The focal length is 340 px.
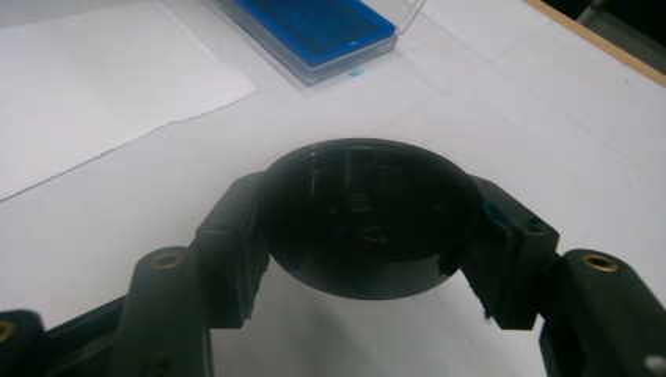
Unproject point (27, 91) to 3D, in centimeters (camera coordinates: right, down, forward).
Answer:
(-14.7, -4.6, 16.4)

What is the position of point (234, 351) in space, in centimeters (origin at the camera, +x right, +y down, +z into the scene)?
(-3.4, 5.8, 12.0)

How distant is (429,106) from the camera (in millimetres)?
226

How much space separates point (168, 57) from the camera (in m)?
0.198

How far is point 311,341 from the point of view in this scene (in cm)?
12.8

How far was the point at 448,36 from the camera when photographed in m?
0.287

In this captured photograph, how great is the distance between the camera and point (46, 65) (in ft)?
0.574

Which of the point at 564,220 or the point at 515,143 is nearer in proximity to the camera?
the point at 564,220

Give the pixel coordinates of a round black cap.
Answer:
(369, 214)

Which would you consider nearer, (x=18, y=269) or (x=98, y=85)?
(x=18, y=269)

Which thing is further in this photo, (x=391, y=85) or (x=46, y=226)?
(x=391, y=85)

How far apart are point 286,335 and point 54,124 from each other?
143 millimetres

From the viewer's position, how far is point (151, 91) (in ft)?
0.592

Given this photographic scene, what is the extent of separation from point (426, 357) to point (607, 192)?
0.173m

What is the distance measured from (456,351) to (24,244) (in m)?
0.170

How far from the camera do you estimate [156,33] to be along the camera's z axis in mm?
208

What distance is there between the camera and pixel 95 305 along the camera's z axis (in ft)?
0.390

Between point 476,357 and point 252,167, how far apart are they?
12.9 centimetres
